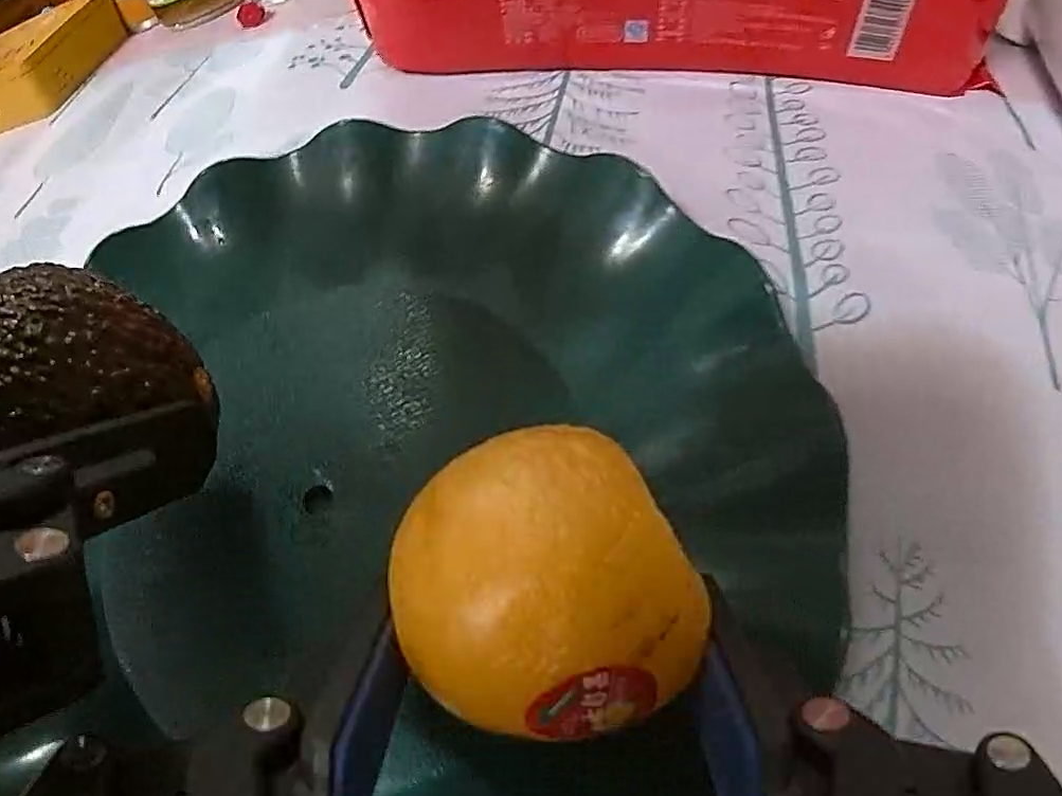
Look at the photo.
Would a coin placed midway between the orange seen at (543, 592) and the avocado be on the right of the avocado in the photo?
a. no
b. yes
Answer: b
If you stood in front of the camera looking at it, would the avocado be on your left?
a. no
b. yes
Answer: a
